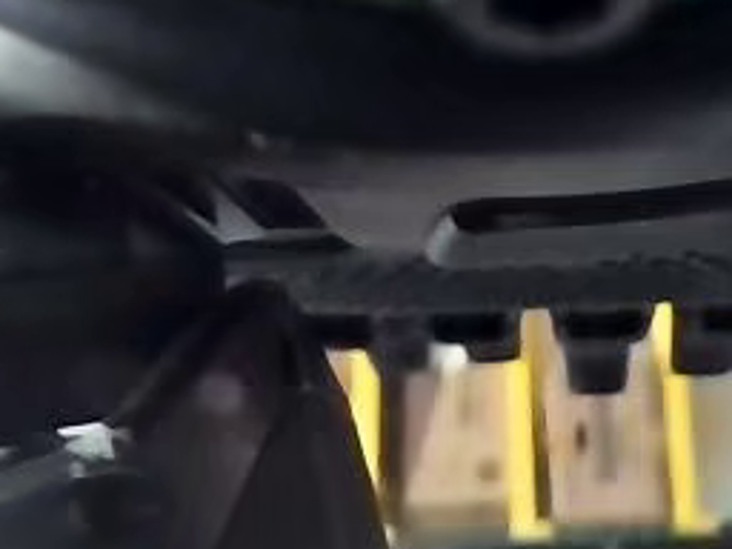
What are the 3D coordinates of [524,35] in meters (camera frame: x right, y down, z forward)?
(0.009, -0.013, 0.051)

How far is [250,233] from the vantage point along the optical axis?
75mm

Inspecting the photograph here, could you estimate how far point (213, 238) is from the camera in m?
0.07

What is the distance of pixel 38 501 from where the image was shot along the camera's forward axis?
5.0 cm

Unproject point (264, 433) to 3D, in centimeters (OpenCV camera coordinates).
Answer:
(-0.7, 1.1, 6.2)

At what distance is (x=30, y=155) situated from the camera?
6.4 centimetres

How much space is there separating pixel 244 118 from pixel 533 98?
18 mm

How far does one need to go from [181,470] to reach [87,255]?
0.02m

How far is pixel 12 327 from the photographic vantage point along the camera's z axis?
6.1cm

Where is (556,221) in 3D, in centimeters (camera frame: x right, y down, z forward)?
(1.4, -0.4, 6.6)

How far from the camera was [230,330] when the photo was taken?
64mm

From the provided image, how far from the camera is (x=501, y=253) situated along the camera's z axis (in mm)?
69

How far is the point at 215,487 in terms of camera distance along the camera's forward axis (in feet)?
0.19

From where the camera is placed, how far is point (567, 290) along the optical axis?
8.3cm
